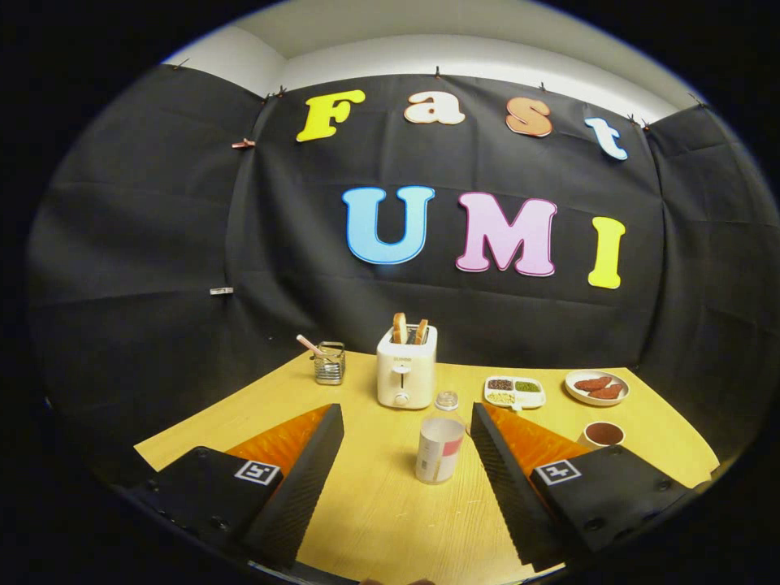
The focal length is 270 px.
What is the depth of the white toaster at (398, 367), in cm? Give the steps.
Physical size ≈ 12.8 cm
Endpoints: (377, 367), (435, 367)
Apparent size = 435 - 377 = 58 px
Depth = focal length × physical size / apparent size = 270 × 12.8 / 58 = 59.6 cm
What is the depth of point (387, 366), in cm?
56.9
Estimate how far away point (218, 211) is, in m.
0.810
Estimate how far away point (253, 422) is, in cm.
45.4
